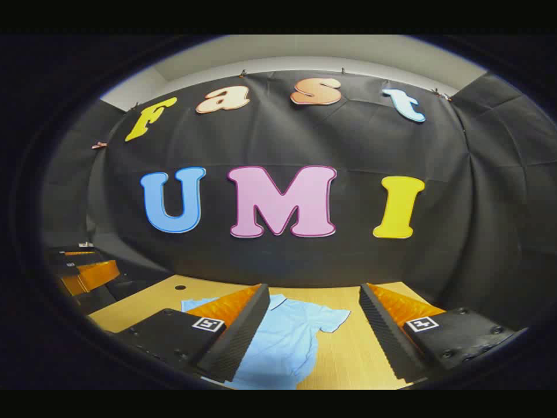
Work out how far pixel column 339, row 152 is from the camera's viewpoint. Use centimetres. 50.5 centimetres
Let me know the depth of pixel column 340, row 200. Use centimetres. 54.9 centimetres
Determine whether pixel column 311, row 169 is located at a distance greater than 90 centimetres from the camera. Nope
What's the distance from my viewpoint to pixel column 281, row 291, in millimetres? 671 millimetres
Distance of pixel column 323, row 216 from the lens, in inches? 22.5 inches
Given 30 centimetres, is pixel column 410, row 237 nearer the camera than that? Nope
